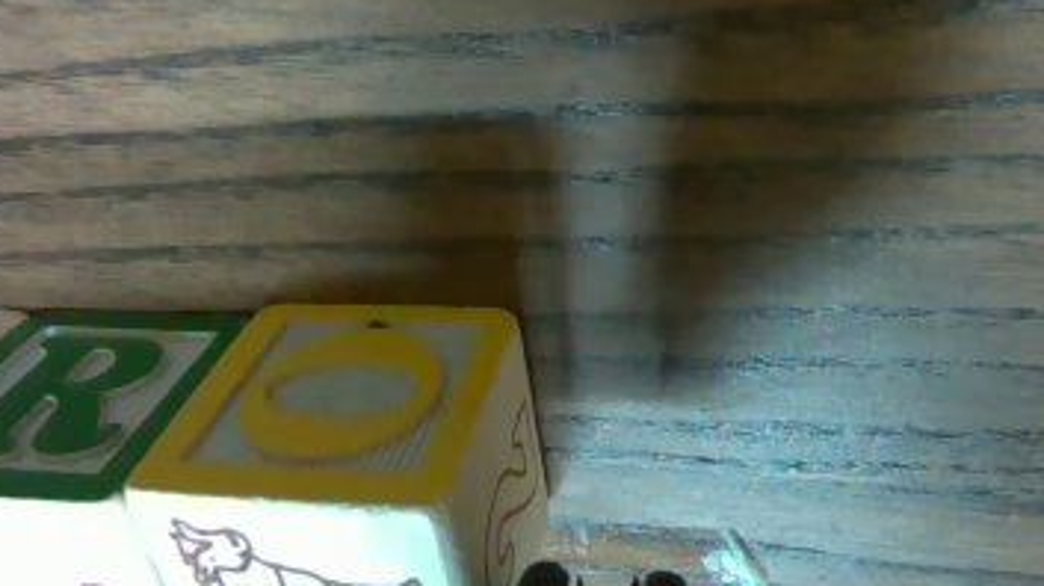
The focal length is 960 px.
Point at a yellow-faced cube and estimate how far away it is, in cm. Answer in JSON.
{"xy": [335, 495], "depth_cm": 8.3}
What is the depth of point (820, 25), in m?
0.08
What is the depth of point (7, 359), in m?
0.10
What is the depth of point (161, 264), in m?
0.11
